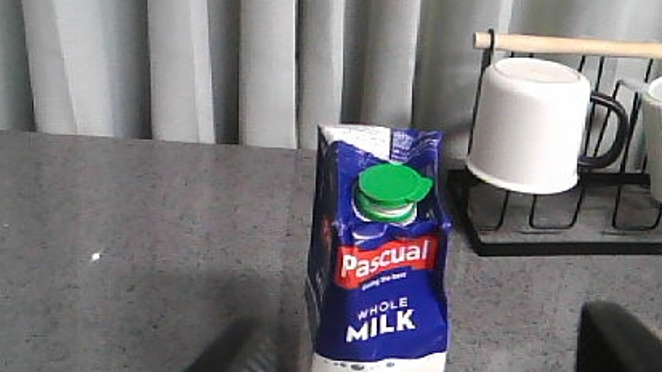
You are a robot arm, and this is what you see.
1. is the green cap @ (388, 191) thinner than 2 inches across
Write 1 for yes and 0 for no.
1
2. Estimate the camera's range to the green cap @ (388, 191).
Somewhere near 14.6 inches.
